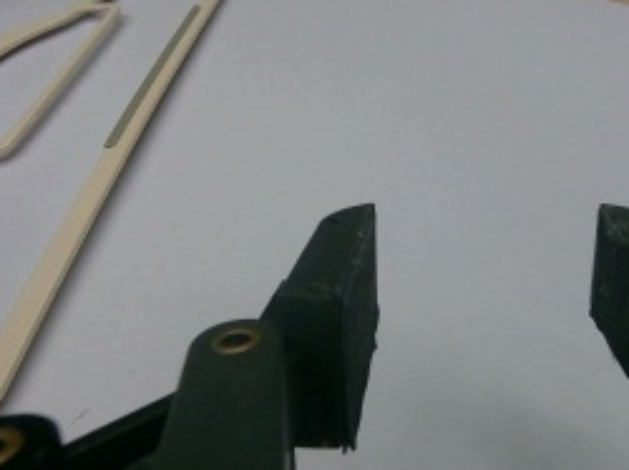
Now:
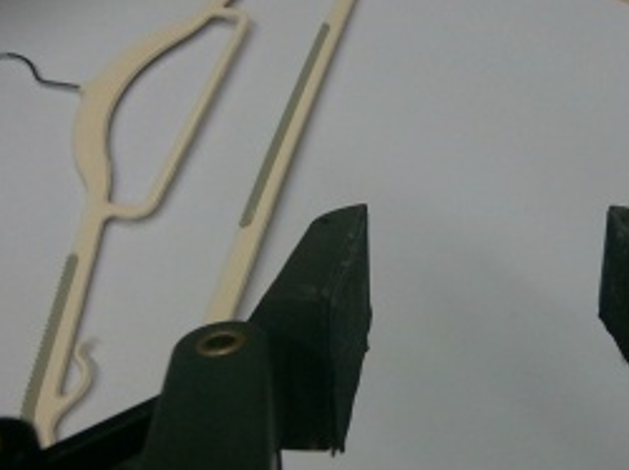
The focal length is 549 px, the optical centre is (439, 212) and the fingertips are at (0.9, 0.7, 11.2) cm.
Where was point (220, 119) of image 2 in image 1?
[86, 82]
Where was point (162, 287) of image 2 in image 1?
[14, 211]
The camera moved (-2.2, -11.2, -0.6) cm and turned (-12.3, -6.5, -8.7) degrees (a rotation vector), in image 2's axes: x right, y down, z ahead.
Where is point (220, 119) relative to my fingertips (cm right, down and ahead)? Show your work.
Same point in image 1: (86, 82)
Lens distortion: small
With the camera's turn undone = (86, 82) rotated by (12.3, 6.5, 8.7) degrees = (175, -88)
Disparity in y = -88 - 119 = -207 px
Pixels from centre = -88 - 212 = -300 px
Depth = (focal length * move down - pixels from centre * move ahead) / disparity = (549 * (-11.2) - (-300) * (-0.6)) / (-207) = (-6148.8 - 180) / (-207) = -6328.8 / (-207) = 30.6 cm
Right of the camera = (x - centre x) * depth / focal length = (220 - 439) * 30.6 / 549 = -12.2 cm
Down from the camera = (y - centre y) * depth / focal length = (119 - 212) * 30.6 / 549 = -5.2 cm
Offset = (right, down, depth) - fingertips = (-12.2, -5.2, 30.6) - (0.9, 0.7, 11.2) = (-13.1, -5.9, 19.4) cm
Between the fingers? no
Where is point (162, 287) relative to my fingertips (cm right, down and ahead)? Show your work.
Same point in image 1: (14, 211)
Lens distortion: small
With the camera's turn undone = (14, 211) rotated by (12.3, 6.5, 8.7) degrees = (107, 38)
Disparity in y = 38 - 287 = -249 px
Pixels from centre = 38 - 212 = -174 px
Depth = (focal length * move down - pixels from centre * move ahead) / disparity = (549 * (-11.2) - (-174) * (-0.6)) / (-249) = (-6148.8 - 104.4) / (-249) = -6253.2 / (-249) = 25.1 cm
Right of the camera ~ -12.8 cm
Down from the camera ~ 3.5 cm
Offset = (right, down, depth) - fingertips = (-12.8, 3.5, 25.1) - (0.9, 0.7, 11.2) = (-13.7, 2.8, 13.9) cm
Between the fingers? no
